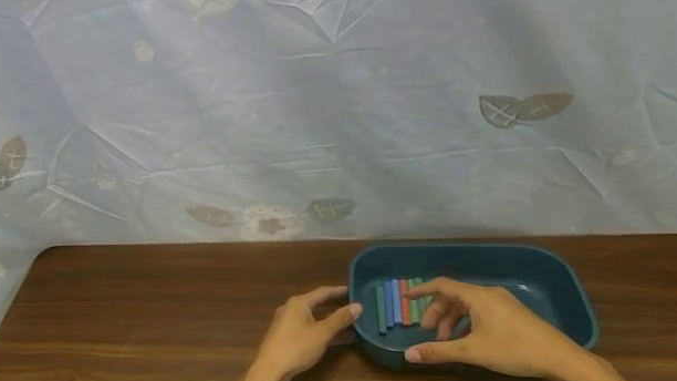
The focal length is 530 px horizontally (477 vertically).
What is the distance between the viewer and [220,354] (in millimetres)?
634

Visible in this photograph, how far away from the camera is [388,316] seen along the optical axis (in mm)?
667

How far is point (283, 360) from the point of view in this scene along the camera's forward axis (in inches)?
20.24

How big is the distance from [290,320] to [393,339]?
14.8cm

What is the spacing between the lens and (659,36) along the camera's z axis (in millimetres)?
573

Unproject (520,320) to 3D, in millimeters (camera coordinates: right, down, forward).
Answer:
(153, 125, 500)

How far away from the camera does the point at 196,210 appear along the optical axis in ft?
2.41

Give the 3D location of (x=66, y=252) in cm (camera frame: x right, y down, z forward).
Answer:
(-43.1, 10.9, 78.4)

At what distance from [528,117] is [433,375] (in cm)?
33.4

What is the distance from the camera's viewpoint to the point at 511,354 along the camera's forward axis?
47.9cm

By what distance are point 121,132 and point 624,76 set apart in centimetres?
54.0

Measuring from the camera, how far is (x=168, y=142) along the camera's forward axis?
635mm

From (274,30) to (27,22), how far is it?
25.0 centimetres

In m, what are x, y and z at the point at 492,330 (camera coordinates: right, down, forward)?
(0.131, 0.136, 0.498)

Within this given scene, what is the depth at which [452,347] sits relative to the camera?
501mm

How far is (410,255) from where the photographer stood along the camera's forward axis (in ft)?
2.39

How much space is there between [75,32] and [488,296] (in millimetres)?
490
